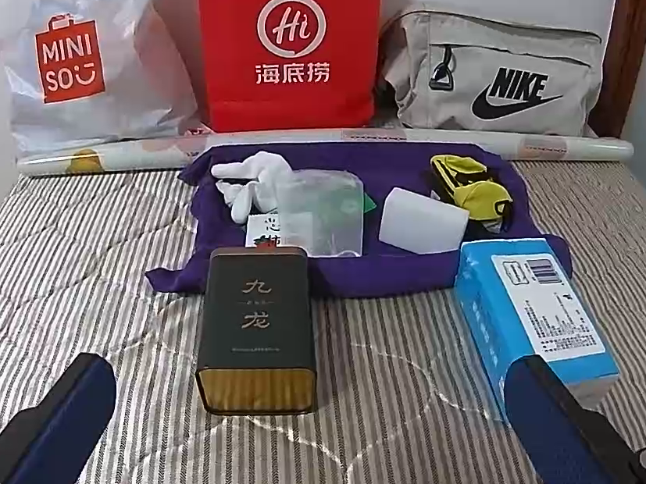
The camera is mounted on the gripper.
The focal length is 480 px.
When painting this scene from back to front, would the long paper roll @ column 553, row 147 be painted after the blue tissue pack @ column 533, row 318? no
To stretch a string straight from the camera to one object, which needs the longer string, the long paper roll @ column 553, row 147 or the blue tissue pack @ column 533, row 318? the long paper roll
